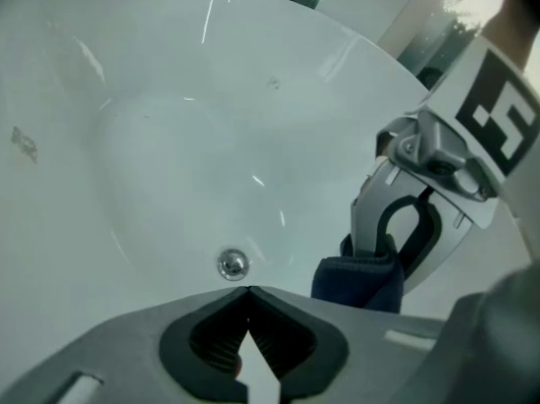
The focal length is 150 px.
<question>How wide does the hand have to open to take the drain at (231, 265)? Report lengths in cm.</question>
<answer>About 6.8 cm, judging by the image.</answer>
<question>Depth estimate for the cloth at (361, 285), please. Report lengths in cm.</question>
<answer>Around 8.7 cm.</answer>
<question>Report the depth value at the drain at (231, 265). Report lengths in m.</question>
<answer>Roughly 0.320 m.</answer>
